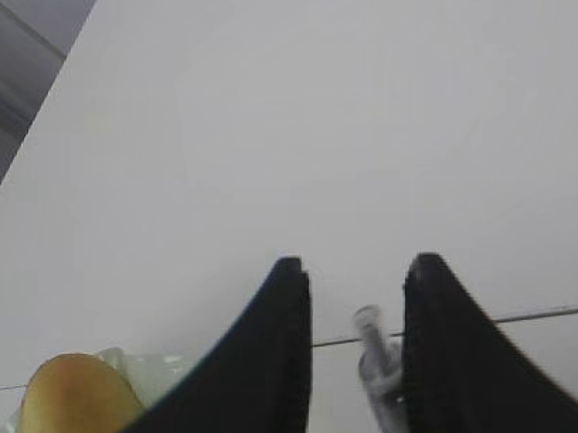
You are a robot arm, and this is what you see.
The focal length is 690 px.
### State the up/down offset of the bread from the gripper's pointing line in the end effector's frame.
I'd say 177 mm down.

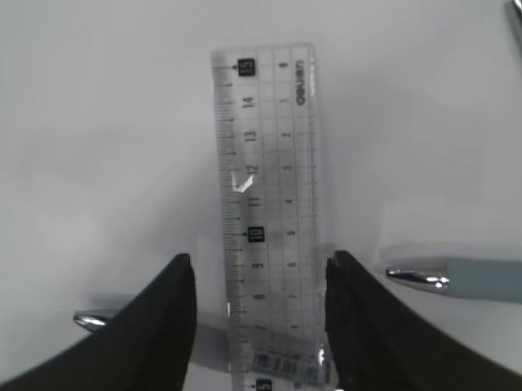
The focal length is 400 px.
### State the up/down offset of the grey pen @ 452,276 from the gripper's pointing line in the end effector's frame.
I'd say 1 mm down.

